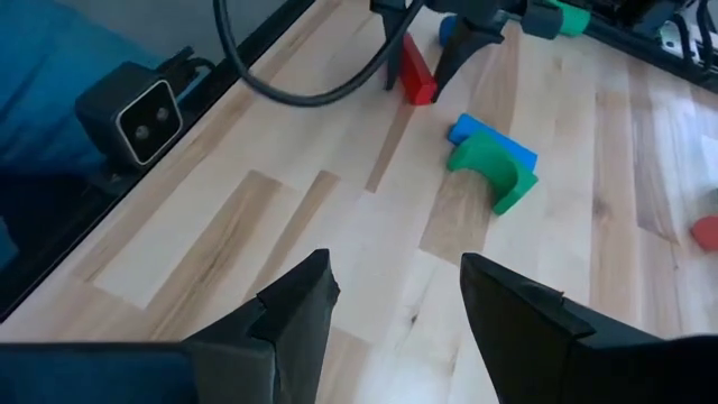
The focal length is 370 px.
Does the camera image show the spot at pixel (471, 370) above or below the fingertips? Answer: below
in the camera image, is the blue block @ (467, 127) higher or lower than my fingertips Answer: higher
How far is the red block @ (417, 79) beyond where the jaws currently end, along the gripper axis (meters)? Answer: 0.243 meters
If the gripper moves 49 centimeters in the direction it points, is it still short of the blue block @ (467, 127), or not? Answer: no
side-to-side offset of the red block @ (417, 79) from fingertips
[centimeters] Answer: 3.5 centimeters to the right
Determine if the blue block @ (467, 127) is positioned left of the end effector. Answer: no
